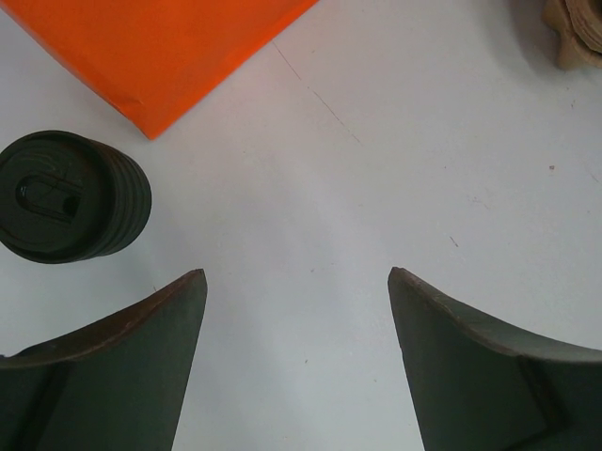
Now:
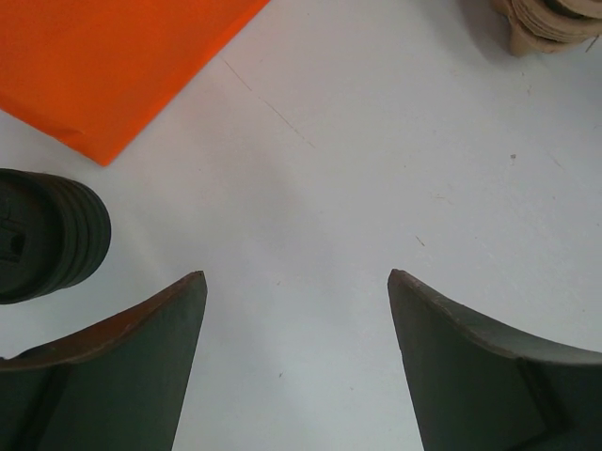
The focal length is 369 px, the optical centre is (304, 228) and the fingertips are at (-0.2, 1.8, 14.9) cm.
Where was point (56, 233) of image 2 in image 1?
[108, 199]
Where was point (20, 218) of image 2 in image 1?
[77, 181]
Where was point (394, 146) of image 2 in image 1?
[436, 147]
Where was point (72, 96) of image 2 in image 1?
[141, 65]
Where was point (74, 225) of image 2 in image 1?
[124, 193]
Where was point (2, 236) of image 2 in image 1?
[55, 196]
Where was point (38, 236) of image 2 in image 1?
[91, 200]
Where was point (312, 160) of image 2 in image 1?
[355, 153]
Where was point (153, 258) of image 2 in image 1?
[190, 237]
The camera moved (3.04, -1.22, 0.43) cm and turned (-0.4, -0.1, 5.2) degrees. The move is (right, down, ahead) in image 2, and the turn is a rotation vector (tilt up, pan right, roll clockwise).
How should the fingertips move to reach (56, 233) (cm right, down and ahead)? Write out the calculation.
Same point in image 1: (108, 199)
Lens distortion: small
With the camera's turn undone = (108, 199) rotated by (0.4, 0.1, -5.2) degrees = (107, 214)
Disparity in x = 107 - 56 = 51 px
Pixels from centre = 107 - 304 = -197 px
Depth = (focal length × move right - pixels from centre × move ahead) / disparity = (369 × 3.04 - (-197) × 0.43) / 51 = (1121.76 - (-84.71)) / 51 = 1206.47 / 51 = 23.7 cm
Right of the camera ≈ -16.1 cm
Down from the camera ≈ 0.3 cm
Offset = (right, down, depth) - fingertips = (-16.1, 0.3, 23.7) - (-0.2, 1.8, 14.9) = (-15.9, -1.5, 8.8) cm
Between the fingers? no
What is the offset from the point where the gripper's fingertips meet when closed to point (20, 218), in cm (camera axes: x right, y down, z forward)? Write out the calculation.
Same point in image 1: (77, 181)
Lens distortion: small
With the camera's turn undone = (77, 181) rotated by (0.4, 0.1, -5.2) degrees = (74, 199)
Disparity in x = 74 - 20 = 54 px
Pixels from centre = 74 - 304 = -230 px
Depth = (focal length × move right - pixels from centre × move ahead) / disparity = (369 × 3.04 - (-230) × 0.43) / 54 = (1121.76 - (-98.9)) / 54 = 1220.66 / 54 = 22.6 cm
Right of the camera ≈ -17.7 cm
Down from the camera ≈ -0.6 cm
Offset = (right, down, depth) - fingertips = (-17.7, -0.6, 22.6) - (-0.2, 1.8, 14.9) = (-17.5, -2.4, 7.7) cm
Between the fingers? no
